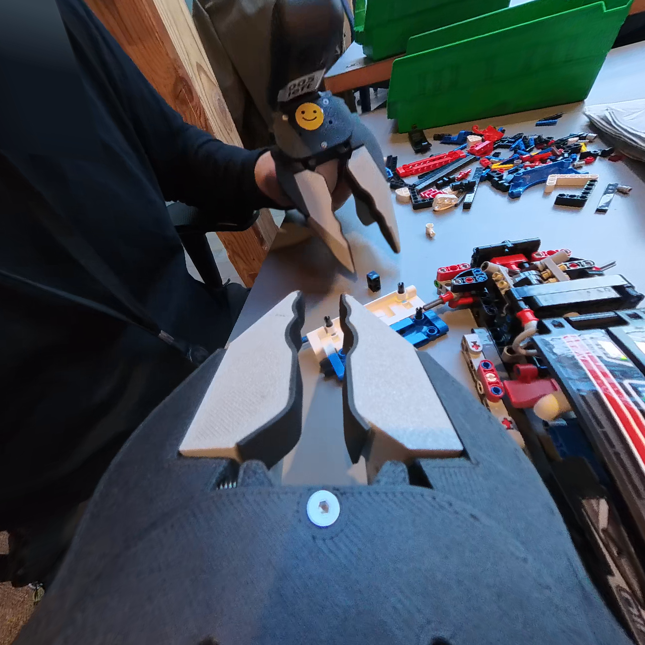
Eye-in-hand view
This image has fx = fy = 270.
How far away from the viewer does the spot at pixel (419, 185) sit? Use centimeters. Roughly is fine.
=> 34 centimeters.
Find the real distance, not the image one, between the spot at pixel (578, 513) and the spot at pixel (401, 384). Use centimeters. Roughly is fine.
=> 7 centimeters.
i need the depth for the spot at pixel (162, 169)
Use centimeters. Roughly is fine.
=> 38 centimeters.
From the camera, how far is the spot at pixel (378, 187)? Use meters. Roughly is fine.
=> 0.25 meters.
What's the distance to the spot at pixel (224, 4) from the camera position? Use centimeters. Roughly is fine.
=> 88 centimeters.
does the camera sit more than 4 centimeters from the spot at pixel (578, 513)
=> Yes.
